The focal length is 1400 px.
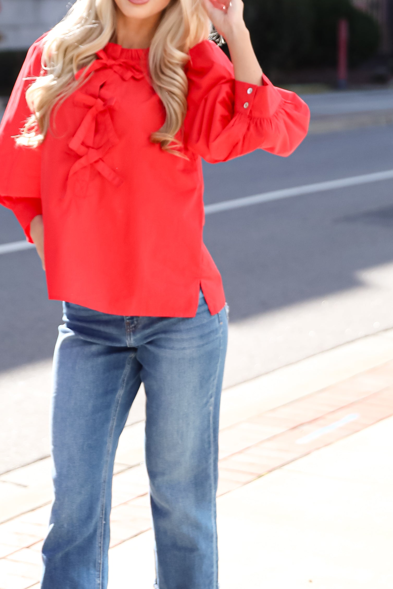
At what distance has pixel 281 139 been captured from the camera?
3.16 meters

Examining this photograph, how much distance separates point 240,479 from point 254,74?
2.35m

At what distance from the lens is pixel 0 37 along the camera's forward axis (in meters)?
26.0

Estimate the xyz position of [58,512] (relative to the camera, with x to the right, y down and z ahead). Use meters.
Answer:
(-0.31, 0.50, 3.17)

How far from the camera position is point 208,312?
3.20m

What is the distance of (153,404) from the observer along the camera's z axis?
320cm

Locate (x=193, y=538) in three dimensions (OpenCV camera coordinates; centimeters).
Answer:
(-1, 58, 330)

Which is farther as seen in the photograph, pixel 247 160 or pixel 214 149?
pixel 247 160

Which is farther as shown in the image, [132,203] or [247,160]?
[247,160]

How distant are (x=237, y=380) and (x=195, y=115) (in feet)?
12.8

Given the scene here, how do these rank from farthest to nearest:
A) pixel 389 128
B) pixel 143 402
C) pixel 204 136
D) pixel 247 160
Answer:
pixel 389 128
pixel 247 160
pixel 143 402
pixel 204 136

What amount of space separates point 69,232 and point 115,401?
40 centimetres

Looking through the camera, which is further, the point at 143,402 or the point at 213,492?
the point at 143,402

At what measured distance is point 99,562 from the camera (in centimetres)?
322

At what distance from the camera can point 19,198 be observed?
3262mm

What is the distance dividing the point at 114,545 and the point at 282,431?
1.42 metres

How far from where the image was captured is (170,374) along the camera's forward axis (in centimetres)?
316

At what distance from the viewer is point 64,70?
314 cm

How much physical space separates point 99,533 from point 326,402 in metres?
3.07

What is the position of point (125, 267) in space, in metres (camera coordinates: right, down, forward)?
(-0.16, -0.06, 3.09)

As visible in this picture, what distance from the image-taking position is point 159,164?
308 centimetres

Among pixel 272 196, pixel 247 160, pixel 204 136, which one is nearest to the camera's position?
pixel 204 136

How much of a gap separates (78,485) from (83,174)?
2.29 feet
